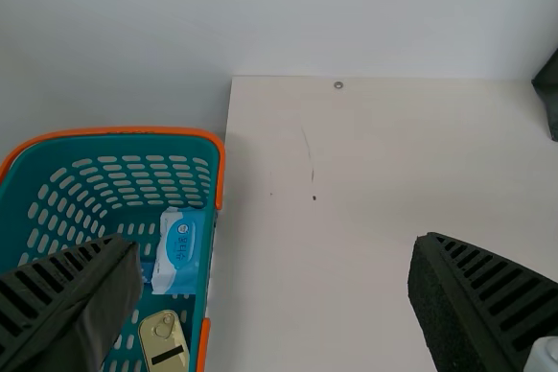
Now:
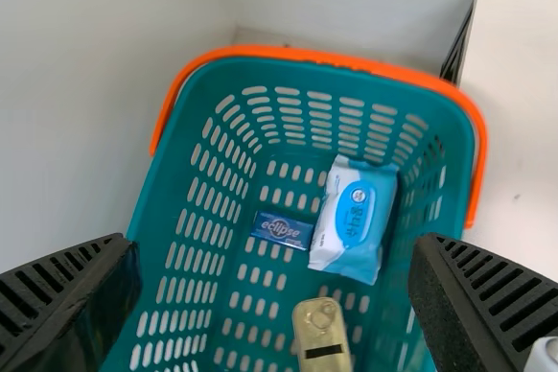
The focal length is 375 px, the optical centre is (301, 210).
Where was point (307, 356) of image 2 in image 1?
[153, 362]
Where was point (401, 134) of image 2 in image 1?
[199, 176]
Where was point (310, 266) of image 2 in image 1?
[153, 292]
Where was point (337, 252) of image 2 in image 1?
[171, 275]
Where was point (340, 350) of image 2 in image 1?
[182, 350]
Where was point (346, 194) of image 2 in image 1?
[173, 229]
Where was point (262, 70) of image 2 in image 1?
[80, 145]
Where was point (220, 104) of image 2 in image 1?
[54, 174]
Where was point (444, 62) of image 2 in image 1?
hidden
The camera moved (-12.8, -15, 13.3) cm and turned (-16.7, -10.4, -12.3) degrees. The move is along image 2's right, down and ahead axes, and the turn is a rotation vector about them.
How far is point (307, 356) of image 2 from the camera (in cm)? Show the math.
Same point in image 1: (153, 362)
Lens distortion: small
With the camera's turn undone = (153, 362) rotated by (16.7, 10.4, 12.3) degrees = (219, 217)
Parallax in y = 217 - 356 = -139 px
Pixels from centre = 217 - 210 = 7 px
Depth = (focal length * move down - pixels from centre * move ahead) / parallax = (375 * (-15) - 7 * 13.3) / (-139) = (-5625 - 93.1) / (-139) = -5718.1 / (-139) = 41.1 cm
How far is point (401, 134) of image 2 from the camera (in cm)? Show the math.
Same point in image 1: (199, 176)
Lens distortion: small
With the camera's turn undone = (199, 176) rotated by (16.7, 10.4, 12.3) degrees = (286, 48)
Parallax in x = 286 - 401 = -115 px
Pixels from centre = 286 - 301 = -15 px
Depth = (focal length * move right - pixels from centre * move ahead) / parallax = (375 * (-12.8) - (-15) * 13.3) / (-115) = (-4800 - (-199.5)) / (-115) = -4600.5 / (-115) = 40.0 cm
